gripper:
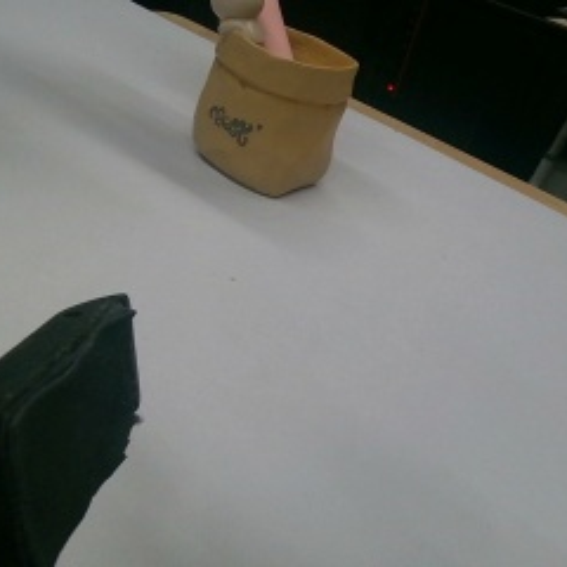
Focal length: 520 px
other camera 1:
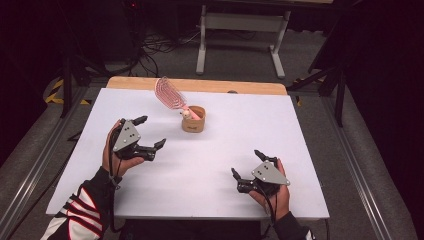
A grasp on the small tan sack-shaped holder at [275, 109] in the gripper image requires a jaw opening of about 77mm.
